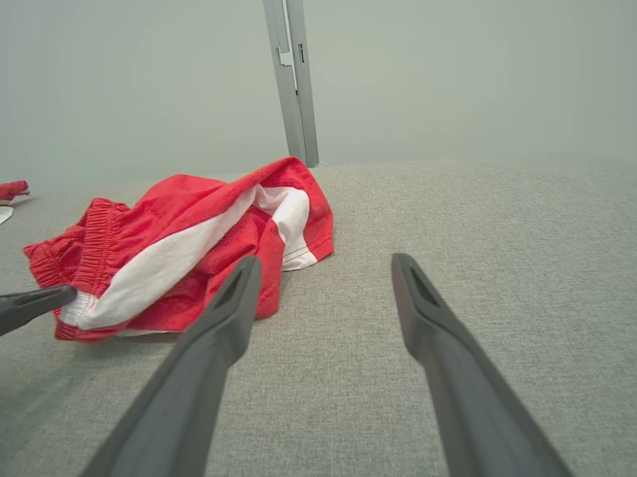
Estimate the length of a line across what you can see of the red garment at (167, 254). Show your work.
Real size ≈ 22.3 cm
Edges: (33, 275), (331, 229)
Size in the image = √((331 - 33)² + (275 - 229)²) = 302 px
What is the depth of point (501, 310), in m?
0.222
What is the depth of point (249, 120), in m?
0.756
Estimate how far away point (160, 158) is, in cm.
81.9
